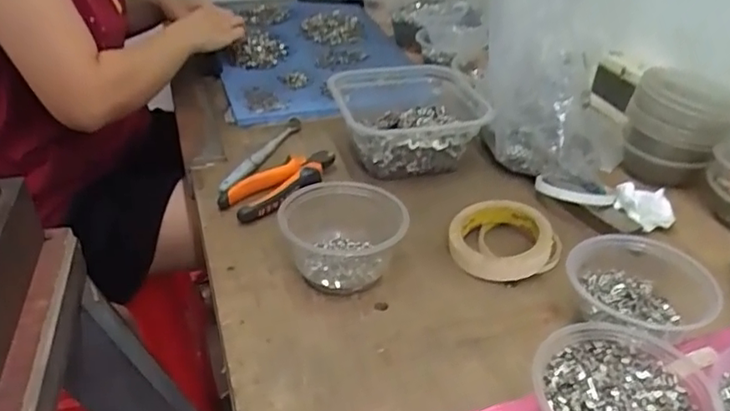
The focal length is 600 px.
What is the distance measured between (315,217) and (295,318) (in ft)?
0.336

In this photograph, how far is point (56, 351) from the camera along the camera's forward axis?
570 millimetres

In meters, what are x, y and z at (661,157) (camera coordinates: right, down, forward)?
(0.353, -0.057, 0.701)

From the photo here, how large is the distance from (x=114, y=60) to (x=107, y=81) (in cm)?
3.5

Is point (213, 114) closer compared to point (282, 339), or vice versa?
point (282, 339)

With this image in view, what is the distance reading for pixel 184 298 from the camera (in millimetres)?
1488

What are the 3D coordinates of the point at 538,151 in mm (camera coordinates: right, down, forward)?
(204, -64, 700)

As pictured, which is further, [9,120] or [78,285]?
[9,120]

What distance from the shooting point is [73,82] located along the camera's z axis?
0.788 meters

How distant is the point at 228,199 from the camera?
655 millimetres

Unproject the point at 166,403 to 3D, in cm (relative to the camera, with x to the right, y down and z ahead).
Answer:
(-28.4, 28.4, 86.0)

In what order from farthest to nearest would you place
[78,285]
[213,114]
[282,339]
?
[213,114] → [78,285] → [282,339]

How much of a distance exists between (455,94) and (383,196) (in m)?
0.307

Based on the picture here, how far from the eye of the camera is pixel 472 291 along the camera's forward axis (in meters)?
0.557

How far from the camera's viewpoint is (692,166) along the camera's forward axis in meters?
0.687

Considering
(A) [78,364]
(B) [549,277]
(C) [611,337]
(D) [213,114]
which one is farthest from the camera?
(D) [213,114]

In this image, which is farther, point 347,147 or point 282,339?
point 347,147

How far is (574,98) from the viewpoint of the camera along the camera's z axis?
2.260 feet

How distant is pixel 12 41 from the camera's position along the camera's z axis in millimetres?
781

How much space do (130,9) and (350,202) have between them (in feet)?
2.245

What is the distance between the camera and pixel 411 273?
1.892 feet

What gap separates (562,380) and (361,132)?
0.359 m

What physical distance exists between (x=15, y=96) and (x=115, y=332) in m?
0.326
